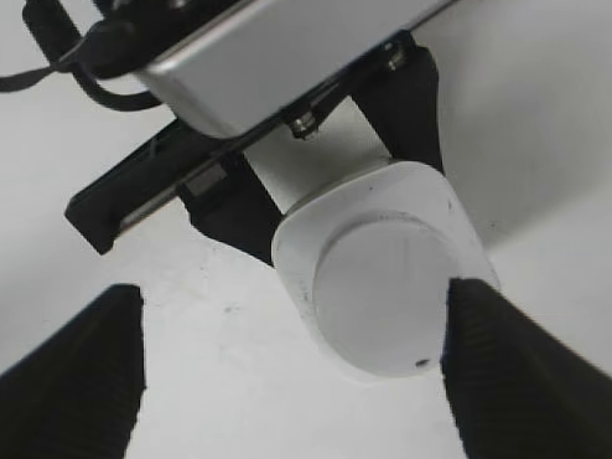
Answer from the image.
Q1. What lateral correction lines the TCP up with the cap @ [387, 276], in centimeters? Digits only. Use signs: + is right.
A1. 2.2

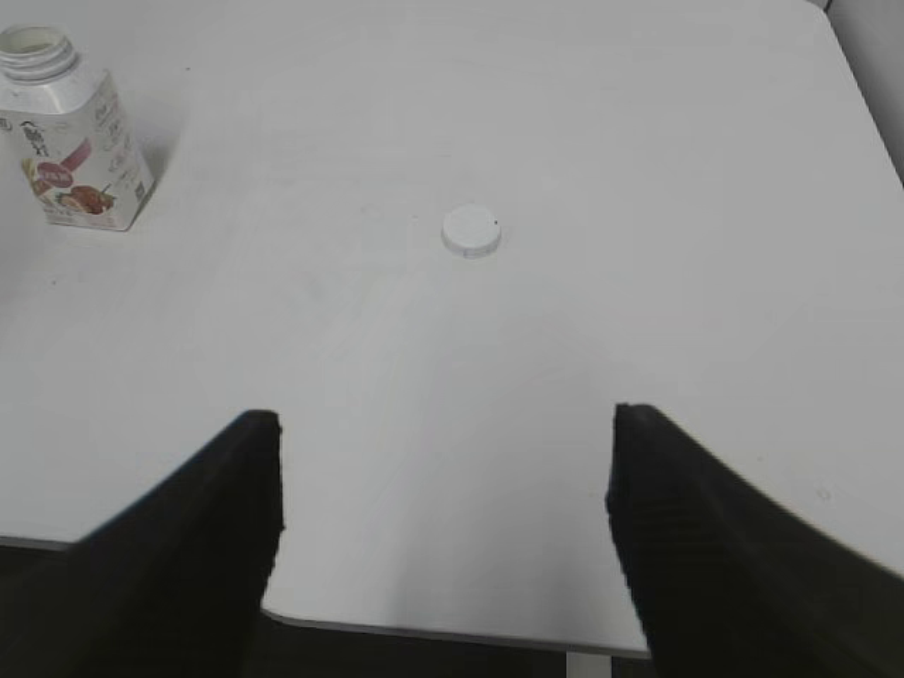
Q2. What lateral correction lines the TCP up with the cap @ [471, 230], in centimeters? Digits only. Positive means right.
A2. 2.1

